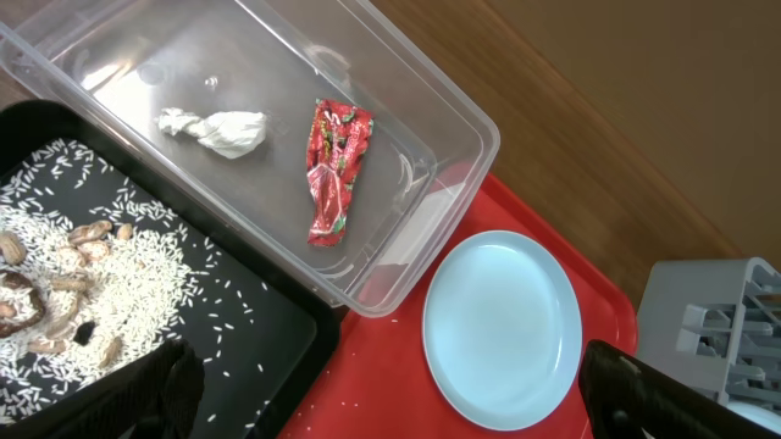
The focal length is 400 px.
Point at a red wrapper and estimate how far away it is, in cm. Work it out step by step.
Location: (343, 123)
Edges: (306, 169), (354, 180)
Apparent size = √((354 − 306)² + (180 − 169)²) = 49 px
True size ≈ 4.2 cm
Distance from the camera = focal length × true size ÷ apparent size = 400 × 4.2 ÷ 49 = 34.3 cm
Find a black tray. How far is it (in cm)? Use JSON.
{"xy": [288, 340], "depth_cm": 31.9}
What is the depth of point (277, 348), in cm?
31.5
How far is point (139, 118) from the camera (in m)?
0.314
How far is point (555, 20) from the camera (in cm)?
46.3
